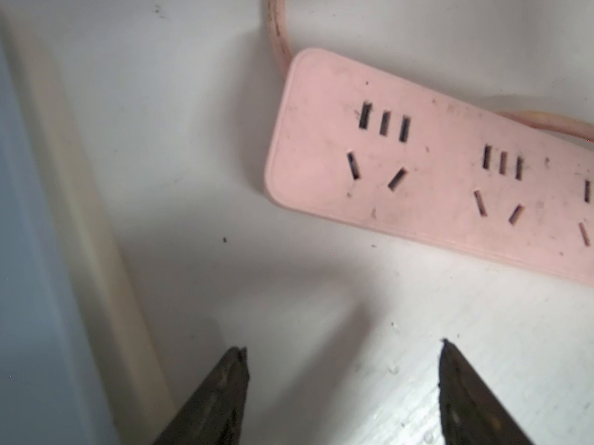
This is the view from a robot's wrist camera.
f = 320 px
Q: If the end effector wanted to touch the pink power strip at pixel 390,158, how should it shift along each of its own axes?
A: 1.6 centimetres right, then 5.0 centimetres up, then 2.5 centimetres forward
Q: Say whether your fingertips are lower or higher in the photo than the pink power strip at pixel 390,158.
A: lower
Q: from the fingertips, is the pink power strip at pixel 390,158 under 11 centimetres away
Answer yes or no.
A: yes
